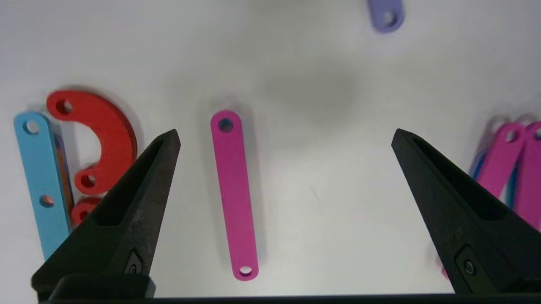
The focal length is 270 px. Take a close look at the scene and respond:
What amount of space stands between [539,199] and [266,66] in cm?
22.0

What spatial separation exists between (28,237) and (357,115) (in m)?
0.256

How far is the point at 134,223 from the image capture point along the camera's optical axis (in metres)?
0.077

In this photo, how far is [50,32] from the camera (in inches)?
6.52

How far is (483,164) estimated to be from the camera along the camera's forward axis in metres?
0.193

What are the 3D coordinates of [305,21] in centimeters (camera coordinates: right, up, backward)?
(2.4, 8.1, -17.0)

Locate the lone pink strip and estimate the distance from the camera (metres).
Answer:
[234, 194], 0.189 metres

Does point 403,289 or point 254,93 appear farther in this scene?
point 403,289

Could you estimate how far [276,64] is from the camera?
0.176 meters

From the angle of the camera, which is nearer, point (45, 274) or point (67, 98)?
point (45, 274)

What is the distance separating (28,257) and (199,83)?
18.8 cm

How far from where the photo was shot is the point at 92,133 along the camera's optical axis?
0.594 feet

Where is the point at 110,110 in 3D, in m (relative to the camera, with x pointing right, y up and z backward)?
(-0.099, 0.025, -0.170)

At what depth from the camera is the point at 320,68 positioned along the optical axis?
178mm

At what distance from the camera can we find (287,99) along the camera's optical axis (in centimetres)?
18.2

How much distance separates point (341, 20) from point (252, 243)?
16.4cm

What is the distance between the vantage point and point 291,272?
0.721 ft

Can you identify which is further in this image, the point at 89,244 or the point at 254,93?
the point at 254,93
